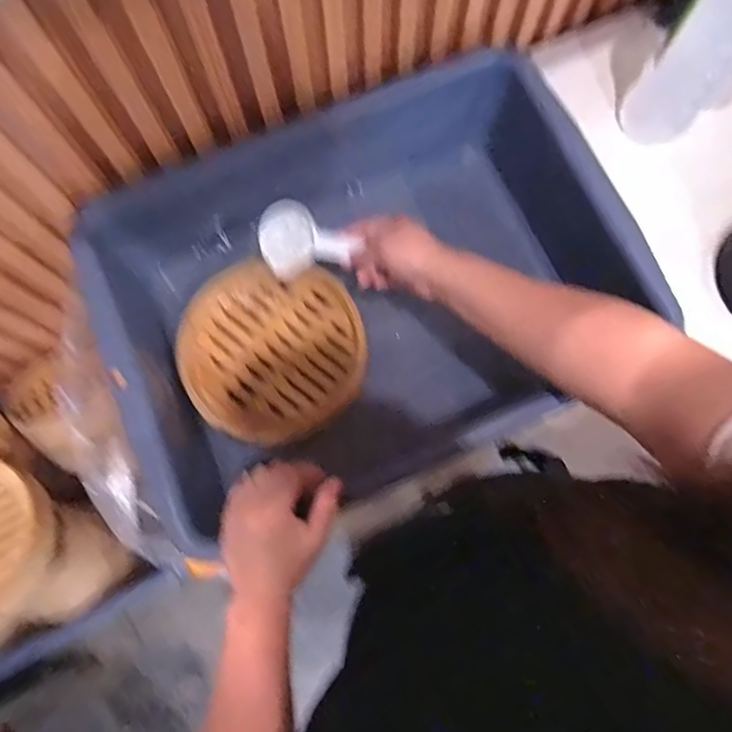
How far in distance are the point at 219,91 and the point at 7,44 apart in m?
0.179

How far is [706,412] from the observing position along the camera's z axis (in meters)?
0.355

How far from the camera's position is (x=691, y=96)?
0.564m

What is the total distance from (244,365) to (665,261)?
0.525 m

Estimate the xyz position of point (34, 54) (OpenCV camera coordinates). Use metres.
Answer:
(-0.257, -0.241, 0.414)

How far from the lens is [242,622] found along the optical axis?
0.398 meters

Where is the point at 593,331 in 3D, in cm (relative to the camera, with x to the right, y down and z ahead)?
(16.9, -2.5, 39.7)

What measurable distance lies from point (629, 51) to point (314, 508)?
0.673 meters

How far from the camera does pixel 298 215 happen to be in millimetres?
578

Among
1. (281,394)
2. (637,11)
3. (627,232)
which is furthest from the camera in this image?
(637,11)

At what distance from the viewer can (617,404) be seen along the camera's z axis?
1.297 feet

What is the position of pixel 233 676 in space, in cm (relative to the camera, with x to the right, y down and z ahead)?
(-9.4, 21.9, 37.7)

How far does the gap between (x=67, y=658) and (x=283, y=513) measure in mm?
1115

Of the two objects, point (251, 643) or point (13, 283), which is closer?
point (251, 643)

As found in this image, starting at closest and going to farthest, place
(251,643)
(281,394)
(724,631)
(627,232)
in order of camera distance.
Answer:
(724,631) < (251,643) < (627,232) < (281,394)

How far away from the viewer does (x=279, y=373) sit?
0.608 m

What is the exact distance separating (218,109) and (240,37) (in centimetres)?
8.2

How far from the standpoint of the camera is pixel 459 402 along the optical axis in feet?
2.108

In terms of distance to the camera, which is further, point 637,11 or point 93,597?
point 93,597

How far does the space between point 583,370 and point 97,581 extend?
0.698 metres

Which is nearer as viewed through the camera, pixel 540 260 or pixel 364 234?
pixel 364 234

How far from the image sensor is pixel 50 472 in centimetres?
76.6

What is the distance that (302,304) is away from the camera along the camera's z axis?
2.066ft
